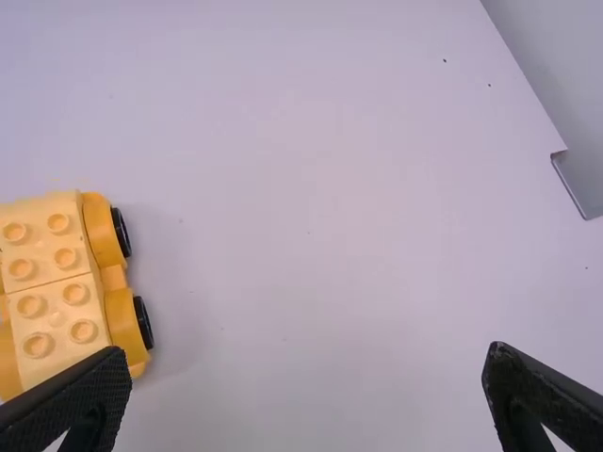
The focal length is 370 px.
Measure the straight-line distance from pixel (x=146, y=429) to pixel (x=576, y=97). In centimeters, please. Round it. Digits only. 43
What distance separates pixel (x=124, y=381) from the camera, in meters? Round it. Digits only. 0.09
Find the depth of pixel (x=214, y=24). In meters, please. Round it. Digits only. 0.27
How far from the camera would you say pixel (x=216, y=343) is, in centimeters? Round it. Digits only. 20
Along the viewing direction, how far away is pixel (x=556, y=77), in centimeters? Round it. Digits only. 35
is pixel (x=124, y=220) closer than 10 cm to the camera No.
